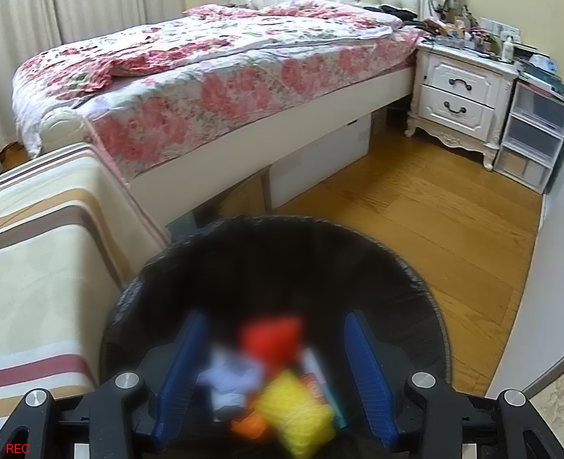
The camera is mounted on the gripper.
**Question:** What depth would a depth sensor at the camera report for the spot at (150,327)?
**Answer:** 10.7 inches

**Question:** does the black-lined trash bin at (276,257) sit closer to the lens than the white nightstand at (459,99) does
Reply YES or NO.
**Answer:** YES

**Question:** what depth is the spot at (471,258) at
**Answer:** 39.8 inches

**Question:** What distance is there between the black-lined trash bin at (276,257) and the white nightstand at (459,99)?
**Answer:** 59.9 inches

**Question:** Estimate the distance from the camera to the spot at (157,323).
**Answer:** 11.1 inches

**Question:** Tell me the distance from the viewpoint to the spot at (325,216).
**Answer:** 47.7 inches

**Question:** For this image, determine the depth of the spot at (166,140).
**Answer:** 27.7 inches

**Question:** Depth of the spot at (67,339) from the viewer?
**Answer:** 5.9 inches

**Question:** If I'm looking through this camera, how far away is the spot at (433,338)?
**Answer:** 8.6 inches

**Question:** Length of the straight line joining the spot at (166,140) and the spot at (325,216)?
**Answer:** 27.1 inches

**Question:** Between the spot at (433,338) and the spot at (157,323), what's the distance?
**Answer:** 9.6 inches

